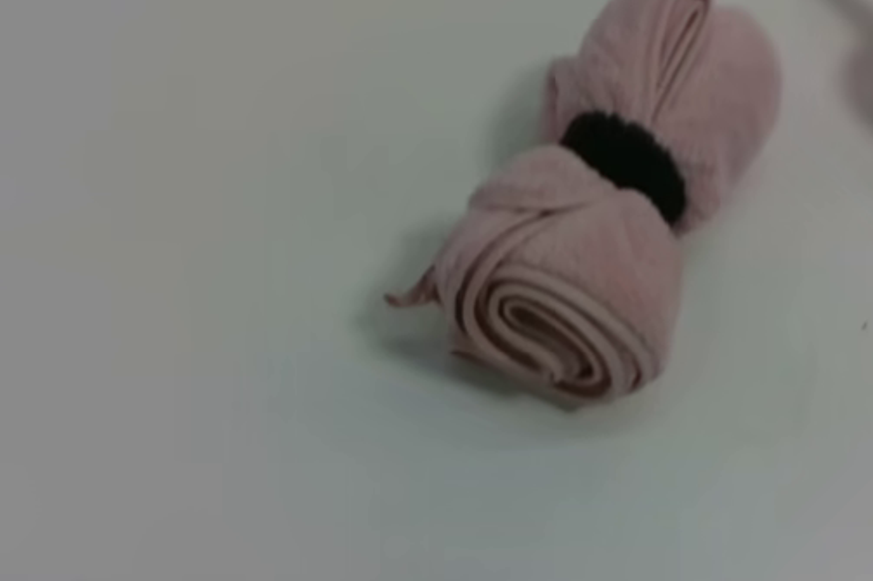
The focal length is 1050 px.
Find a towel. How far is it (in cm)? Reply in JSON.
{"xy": [590, 203], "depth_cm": 41.5}
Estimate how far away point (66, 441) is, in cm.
43.5
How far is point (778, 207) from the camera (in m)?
0.502
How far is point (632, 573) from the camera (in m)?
0.402
